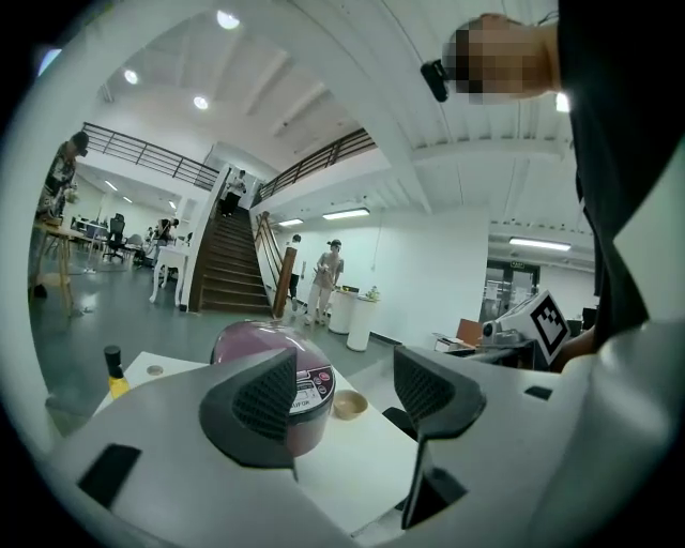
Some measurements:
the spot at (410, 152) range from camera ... 1.6 meters
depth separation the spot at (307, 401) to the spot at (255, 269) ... 3.1 meters
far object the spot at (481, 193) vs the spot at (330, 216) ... the spot at (330, 216)
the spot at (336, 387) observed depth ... 0.6 meters
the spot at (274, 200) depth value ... 3.9 meters
